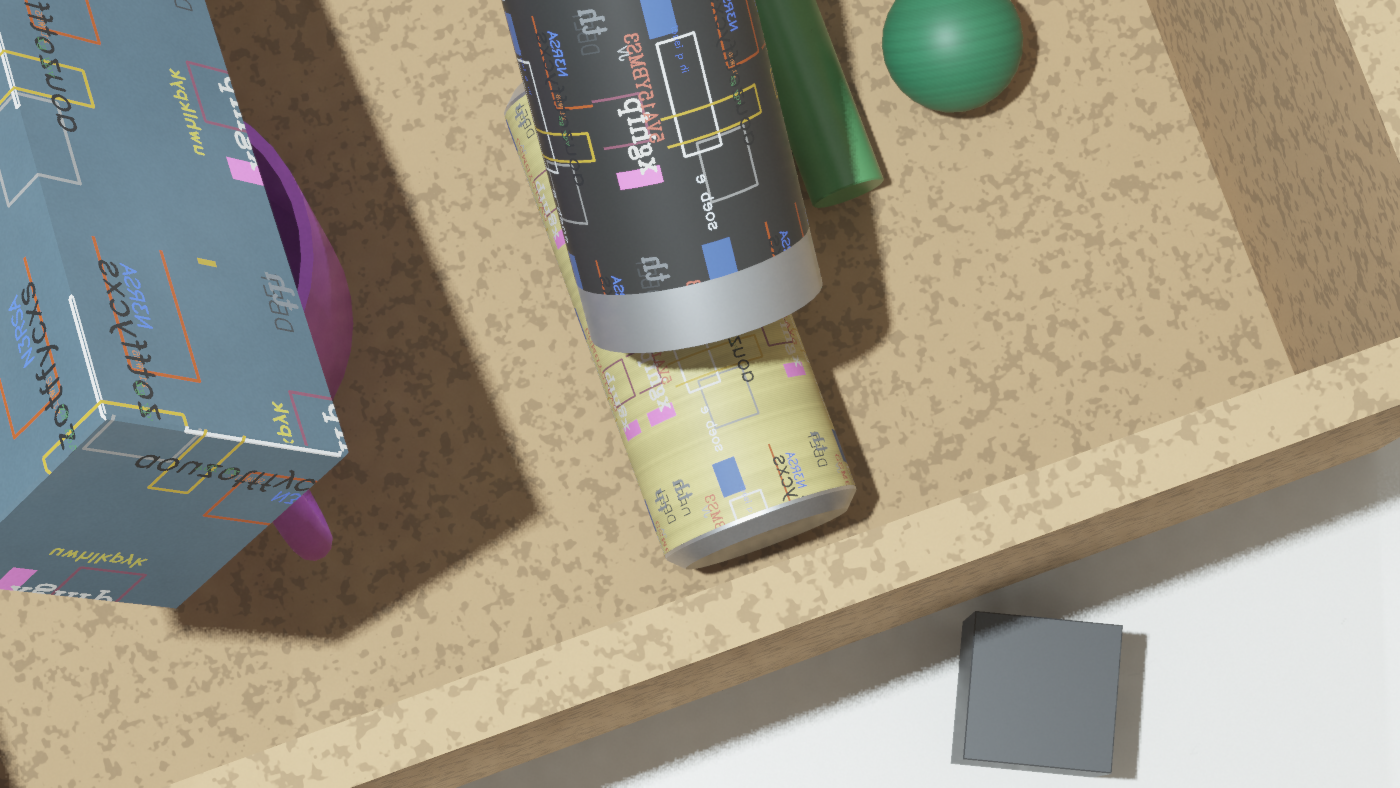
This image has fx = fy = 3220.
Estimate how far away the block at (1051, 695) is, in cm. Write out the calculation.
Actual span ≈ 4.1 cm
Opposite edges: (957, 687), (1116, 701)
Apparent span = √((1116 − 957)² + (701 − 687)²) = 160 px
Depth = focal length × actual span ÷ apparent span = 3220 × 4.1 ÷ 160 = 82.5 cm
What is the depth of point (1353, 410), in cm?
70.2
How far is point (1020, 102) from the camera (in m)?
0.883
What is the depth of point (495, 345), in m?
0.872
